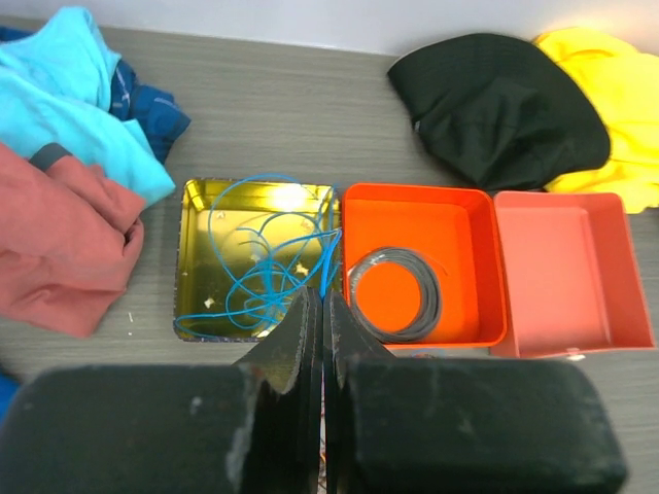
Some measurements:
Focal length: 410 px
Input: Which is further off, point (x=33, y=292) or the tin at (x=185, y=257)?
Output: The tin at (x=185, y=257), by depth.
